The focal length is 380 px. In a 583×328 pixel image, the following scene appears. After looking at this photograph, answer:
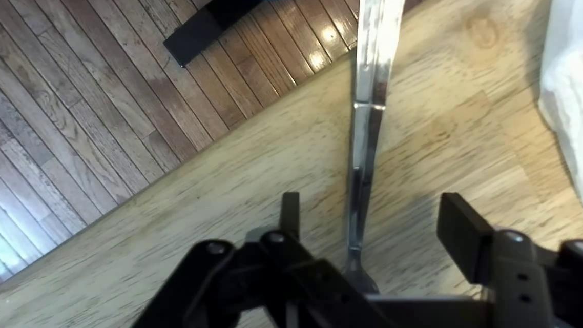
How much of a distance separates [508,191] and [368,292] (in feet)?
0.273

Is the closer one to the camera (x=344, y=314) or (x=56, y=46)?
(x=344, y=314)

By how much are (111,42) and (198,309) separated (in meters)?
1.105

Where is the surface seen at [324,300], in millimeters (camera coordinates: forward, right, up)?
(86, 7, -31)

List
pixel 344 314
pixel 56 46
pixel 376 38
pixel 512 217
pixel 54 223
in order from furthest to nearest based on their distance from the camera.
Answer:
pixel 54 223 > pixel 56 46 > pixel 512 217 > pixel 376 38 > pixel 344 314

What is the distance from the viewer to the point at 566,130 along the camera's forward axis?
166mm

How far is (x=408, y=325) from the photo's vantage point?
0.280 ft

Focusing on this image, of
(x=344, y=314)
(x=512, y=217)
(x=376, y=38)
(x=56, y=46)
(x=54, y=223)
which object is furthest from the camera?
(x=54, y=223)

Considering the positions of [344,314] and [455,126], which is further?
[455,126]

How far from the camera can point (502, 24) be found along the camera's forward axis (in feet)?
0.530

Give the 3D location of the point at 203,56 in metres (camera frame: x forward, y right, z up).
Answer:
(1.046, -0.242, 0.297)

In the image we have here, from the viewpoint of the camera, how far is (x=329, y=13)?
1.028m

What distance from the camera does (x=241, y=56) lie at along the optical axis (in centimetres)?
105.0

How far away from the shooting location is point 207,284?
0.324 ft

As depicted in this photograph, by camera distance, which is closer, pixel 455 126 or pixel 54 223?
pixel 455 126

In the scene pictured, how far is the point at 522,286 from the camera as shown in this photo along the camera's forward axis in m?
0.089

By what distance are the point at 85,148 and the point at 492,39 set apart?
1.161m

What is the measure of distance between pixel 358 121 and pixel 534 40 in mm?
84

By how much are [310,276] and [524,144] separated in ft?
0.443

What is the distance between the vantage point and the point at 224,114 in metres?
1.088

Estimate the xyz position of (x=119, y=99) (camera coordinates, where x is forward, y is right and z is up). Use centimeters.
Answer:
(106.9, -48.2, 18.0)

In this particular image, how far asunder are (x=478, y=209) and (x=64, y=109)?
1.165 meters

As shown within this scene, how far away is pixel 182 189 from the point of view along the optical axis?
178 millimetres
